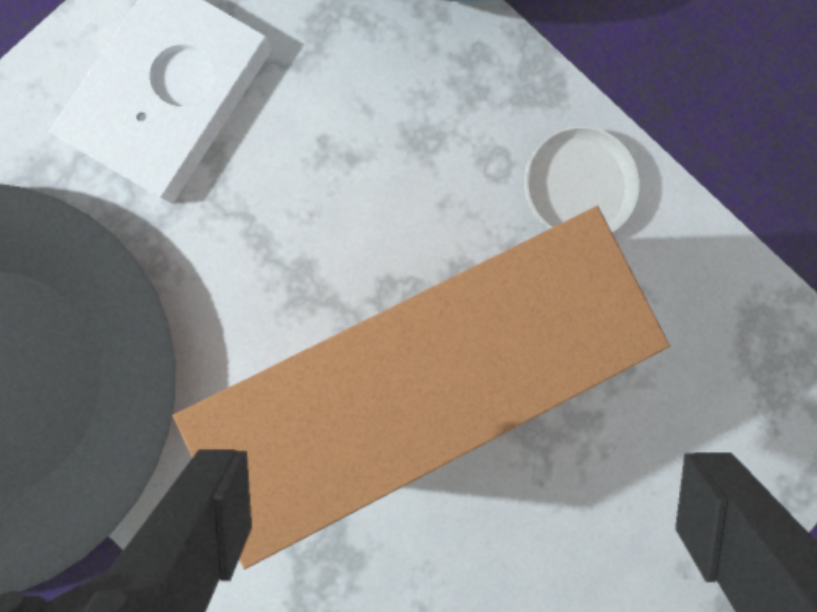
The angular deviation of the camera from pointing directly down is 1°.
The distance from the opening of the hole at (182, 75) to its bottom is 0.5 centimeters.
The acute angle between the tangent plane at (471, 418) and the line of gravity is 90°.
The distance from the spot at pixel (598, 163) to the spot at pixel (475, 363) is 15.8 centimeters.
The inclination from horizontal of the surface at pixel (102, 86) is 0°.
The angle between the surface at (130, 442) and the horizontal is 20°.
